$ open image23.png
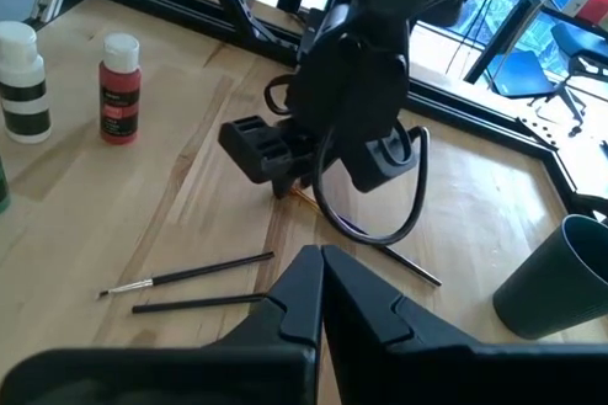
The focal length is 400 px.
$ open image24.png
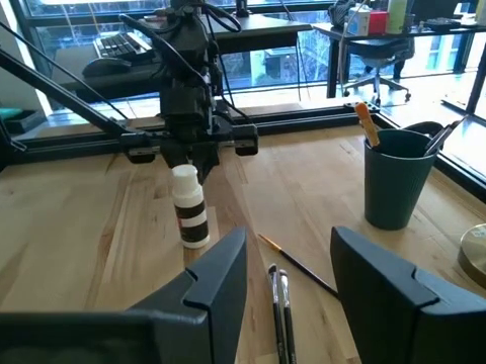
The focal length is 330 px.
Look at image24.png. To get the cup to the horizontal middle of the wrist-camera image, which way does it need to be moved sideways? left
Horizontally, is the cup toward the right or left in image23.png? right
